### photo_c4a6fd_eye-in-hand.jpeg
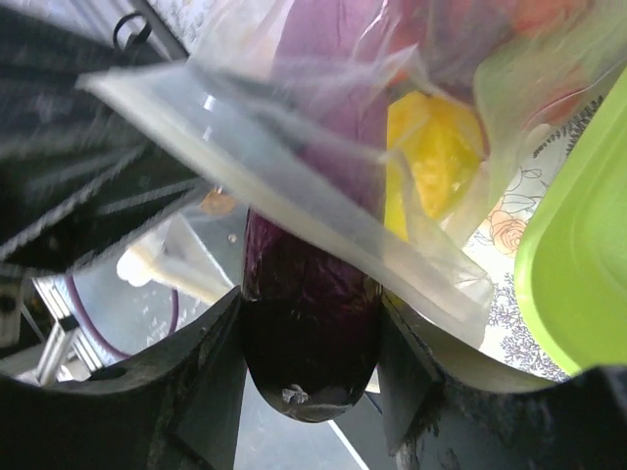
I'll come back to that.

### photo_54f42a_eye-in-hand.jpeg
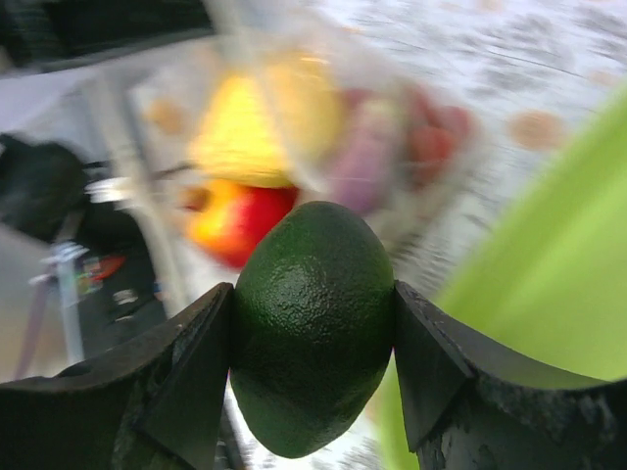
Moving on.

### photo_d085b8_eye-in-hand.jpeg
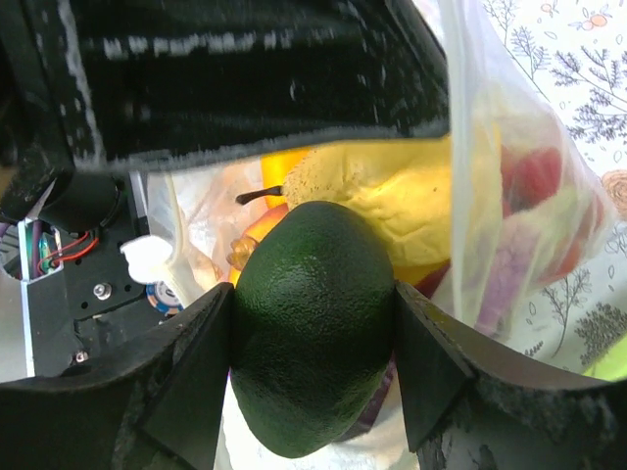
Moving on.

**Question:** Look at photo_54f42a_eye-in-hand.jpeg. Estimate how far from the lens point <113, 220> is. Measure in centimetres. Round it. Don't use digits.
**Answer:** Forty-three centimetres

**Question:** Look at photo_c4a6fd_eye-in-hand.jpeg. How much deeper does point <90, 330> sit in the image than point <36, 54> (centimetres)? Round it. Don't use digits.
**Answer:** Fifty-nine centimetres

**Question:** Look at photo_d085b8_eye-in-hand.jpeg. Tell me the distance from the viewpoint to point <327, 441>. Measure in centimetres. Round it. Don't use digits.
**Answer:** Thirteen centimetres

